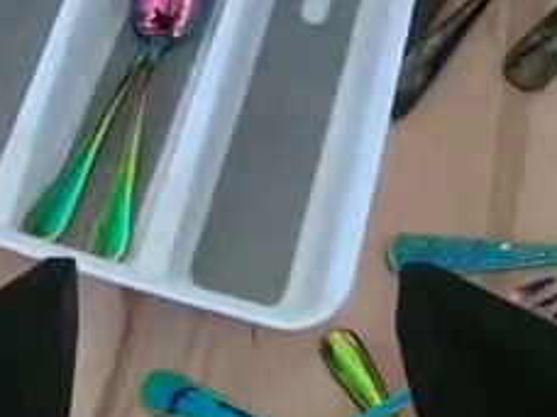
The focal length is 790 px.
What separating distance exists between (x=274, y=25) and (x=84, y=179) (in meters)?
0.103

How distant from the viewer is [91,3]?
30.8 centimetres

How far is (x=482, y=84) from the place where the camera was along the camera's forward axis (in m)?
0.336

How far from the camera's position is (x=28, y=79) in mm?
308

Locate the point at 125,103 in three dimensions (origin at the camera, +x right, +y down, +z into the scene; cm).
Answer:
(-6.1, -4.2, 30.9)

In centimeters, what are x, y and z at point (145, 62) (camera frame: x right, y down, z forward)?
(-5.4, -5.9, 31.3)

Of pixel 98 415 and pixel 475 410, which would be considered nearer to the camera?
pixel 475 410

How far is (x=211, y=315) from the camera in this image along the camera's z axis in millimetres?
286

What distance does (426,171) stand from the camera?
31.8 centimetres

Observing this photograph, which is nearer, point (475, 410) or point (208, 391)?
point (475, 410)

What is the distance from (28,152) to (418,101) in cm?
15.7

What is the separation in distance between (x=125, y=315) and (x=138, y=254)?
23 millimetres

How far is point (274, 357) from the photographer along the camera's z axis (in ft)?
0.930

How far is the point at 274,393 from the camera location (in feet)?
0.913

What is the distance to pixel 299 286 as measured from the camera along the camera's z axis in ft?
0.933

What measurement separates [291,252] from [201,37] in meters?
0.097

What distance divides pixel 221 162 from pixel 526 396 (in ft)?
0.754

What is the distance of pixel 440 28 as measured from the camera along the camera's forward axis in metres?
0.340

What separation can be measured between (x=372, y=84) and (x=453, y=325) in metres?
0.196

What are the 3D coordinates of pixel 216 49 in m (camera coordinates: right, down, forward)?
(-0.025, -0.062, 0.307)

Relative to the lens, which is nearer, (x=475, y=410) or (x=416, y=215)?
(x=475, y=410)
